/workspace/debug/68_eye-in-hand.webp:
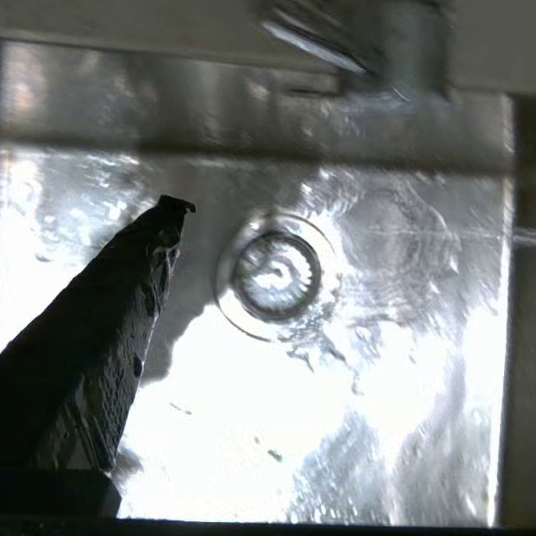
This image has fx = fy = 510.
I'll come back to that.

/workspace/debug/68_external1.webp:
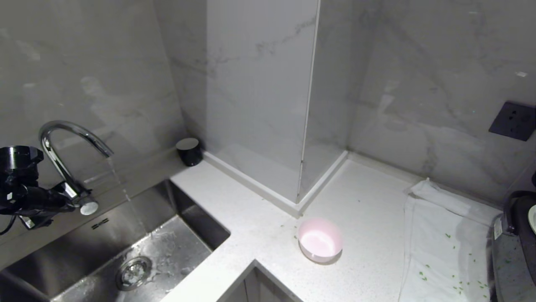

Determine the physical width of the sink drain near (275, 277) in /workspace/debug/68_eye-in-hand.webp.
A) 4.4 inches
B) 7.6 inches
A
